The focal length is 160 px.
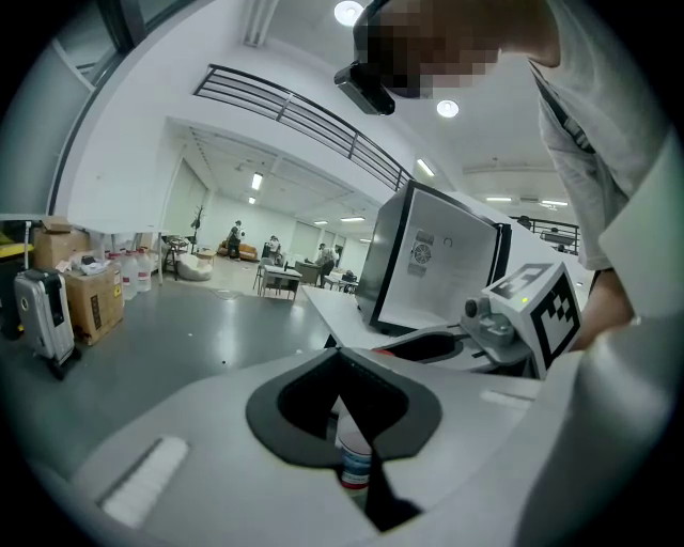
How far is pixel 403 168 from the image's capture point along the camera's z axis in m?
3.712

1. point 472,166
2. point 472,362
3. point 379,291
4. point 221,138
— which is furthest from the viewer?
point 472,166

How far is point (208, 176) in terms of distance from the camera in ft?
13.000

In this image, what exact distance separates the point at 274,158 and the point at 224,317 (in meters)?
3.064

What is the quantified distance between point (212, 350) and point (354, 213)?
15.965 feet

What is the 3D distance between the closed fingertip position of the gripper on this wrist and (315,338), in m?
1.837

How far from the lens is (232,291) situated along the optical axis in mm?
2555

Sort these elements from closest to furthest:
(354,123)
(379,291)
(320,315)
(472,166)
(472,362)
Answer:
(472,362), (379,291), (320,315), (354,123), (472,166)

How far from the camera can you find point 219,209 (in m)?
5.253

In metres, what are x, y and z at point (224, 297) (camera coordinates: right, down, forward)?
(-1.679, 0.432, 2.099)

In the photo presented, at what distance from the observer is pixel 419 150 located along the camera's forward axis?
159.31 inches

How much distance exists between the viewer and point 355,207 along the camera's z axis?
4.511 meters

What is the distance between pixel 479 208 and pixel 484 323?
498.0 cm

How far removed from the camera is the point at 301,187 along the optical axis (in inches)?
154.57

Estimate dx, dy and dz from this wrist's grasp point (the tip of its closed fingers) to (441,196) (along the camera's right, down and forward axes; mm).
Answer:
(318, -281, 317)

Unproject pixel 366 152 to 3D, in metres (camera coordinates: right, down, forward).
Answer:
(0.637, -2.617, 3.122)

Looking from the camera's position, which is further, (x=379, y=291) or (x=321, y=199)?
(x=321, y=199)

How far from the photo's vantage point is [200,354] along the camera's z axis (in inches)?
36.49

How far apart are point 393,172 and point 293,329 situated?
419.6 centimetres

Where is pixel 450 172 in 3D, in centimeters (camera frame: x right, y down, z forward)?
(416.9, -356.4, 470.8)

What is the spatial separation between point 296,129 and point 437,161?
4.604 m

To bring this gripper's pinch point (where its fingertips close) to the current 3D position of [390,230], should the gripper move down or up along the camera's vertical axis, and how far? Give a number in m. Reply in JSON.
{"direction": "up", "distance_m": 0.176}

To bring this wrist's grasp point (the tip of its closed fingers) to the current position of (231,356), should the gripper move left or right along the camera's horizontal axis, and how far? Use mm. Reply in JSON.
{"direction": "left", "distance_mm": 857}

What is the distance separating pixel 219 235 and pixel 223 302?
16.369 ft

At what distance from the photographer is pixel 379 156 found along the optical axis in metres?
3.274

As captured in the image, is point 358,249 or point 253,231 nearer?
point 253,231
